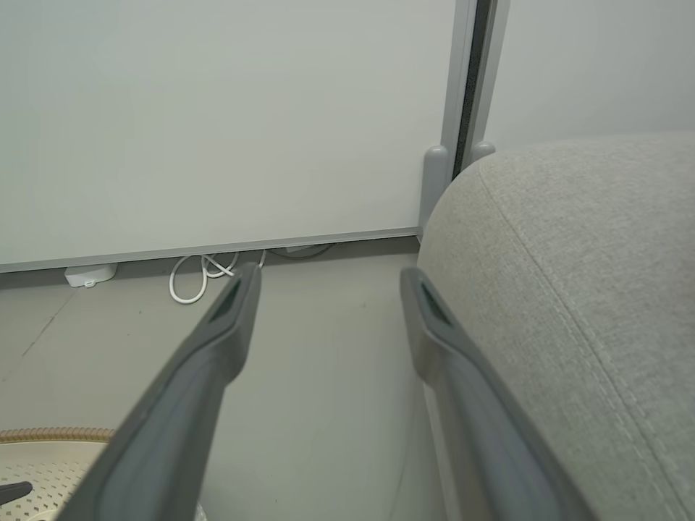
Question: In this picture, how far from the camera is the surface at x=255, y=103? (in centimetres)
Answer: 53.0 cm

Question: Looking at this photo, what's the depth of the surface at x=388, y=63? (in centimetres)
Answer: 51.4 cm

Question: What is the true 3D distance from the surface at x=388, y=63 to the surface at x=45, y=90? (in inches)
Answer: 20.0 in

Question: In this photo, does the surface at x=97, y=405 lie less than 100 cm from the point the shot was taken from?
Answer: yes

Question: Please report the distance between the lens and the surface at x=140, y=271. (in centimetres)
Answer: 75.8 cm

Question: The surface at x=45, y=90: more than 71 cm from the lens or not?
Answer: no

